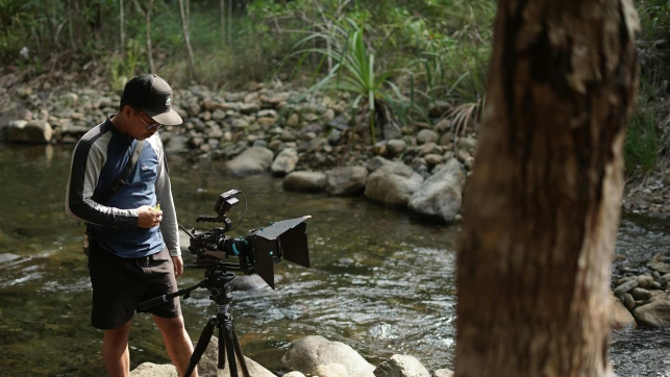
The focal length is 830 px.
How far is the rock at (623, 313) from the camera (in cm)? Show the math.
Edge pixels: (614, 296), (614, 329)
Actual size ≈ 21.2 cm
Size in pixels = 329 − 296 = 33 px
Depth = focal length × actual size ÷ size in pixels = 830 × 21.2 ÷ 33 = 533.2 cm
